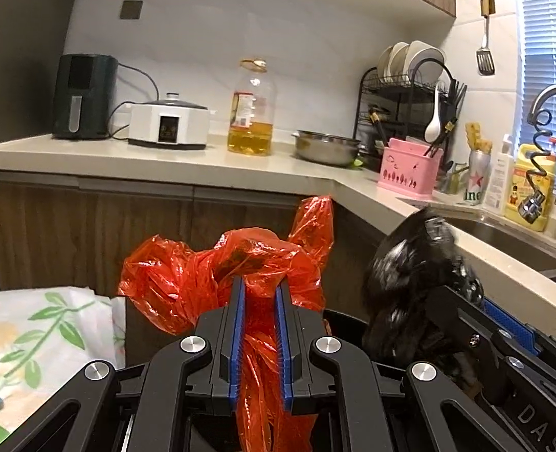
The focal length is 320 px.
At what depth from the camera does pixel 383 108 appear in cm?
121.9

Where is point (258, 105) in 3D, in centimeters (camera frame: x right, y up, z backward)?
(-6.4, 41.0, -100.9)

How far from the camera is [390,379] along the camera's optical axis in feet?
0.239

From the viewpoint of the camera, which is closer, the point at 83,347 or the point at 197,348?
the point at 197,348

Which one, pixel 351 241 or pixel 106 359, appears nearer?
pixel 106 359

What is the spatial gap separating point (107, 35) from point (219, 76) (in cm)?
51.9

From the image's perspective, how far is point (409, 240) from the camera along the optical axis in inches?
5.92

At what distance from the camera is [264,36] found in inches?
44.24

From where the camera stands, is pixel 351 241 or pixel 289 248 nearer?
pixel 289 248

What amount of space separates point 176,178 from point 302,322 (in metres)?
0.649

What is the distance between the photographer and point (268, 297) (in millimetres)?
122

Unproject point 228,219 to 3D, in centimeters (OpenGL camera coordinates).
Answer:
(-12.2, 1.5, -76.3)

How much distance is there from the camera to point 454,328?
0.116m

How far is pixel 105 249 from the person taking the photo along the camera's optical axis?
0.705 metres

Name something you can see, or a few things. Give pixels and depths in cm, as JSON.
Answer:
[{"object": "red bag", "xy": [213, 273], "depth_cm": 13.3}, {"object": "flowered cloth", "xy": [24, 324], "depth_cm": 29.0}]

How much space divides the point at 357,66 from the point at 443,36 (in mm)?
438

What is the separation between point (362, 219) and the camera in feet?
2.179

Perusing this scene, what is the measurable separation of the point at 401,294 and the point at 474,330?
0.169ft
